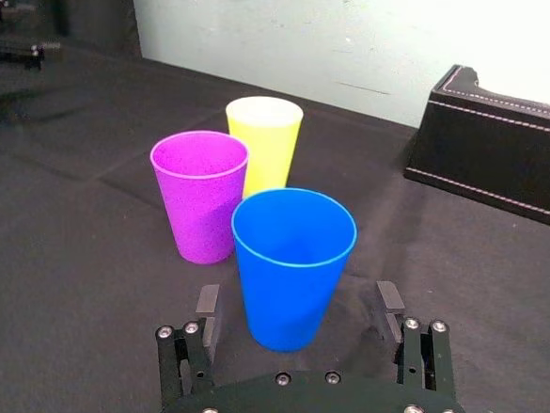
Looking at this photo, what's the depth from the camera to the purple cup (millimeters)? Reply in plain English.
I'd say 229 mm.
